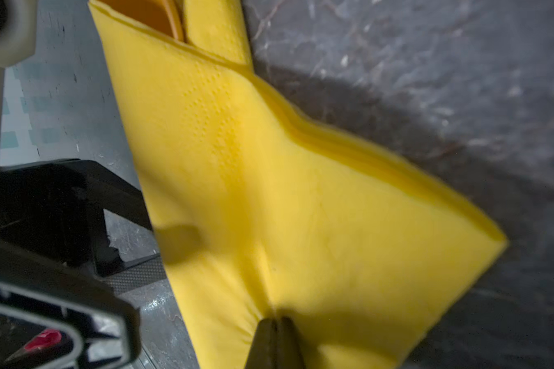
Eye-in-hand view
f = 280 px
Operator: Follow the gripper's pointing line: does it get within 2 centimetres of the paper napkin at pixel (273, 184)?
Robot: no
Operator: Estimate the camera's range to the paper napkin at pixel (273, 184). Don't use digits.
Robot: seven centimetres
